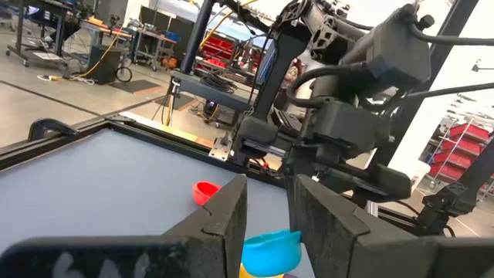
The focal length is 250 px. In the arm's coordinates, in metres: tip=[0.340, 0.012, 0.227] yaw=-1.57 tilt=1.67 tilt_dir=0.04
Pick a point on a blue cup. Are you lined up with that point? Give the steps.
Blue cup: at (272, 253)
Where the gripper would land if lowered straight down: below the image
Error right in the image ≈ 0.043 m
Error up in the image ≈ 0.086 m
Image right, in the arm's axes = (cos(yaw), sin(yaw)) = (cos(-1.57), sin(-1.57)) = (0.001, -1.000)
Image up, in the arm's axes = (-sin(yaw), cos(yaw)) = (1.000, 0.001)
Move = error right × image right + error up × image up = 0.043 × (0.001, -1.000) + 0.086 × (1.000, 0.001) = (0.086, -0.043) m
Goal = tip + move = (0.340, 0.012) + (0.086, -0.043) = (0.426, -0.031) m
Distance to move = √(0.086² + (-0.043)²) = 0.096 m
Lined up (within 0.02 m)? 0.096 ≥ 0.02, so no
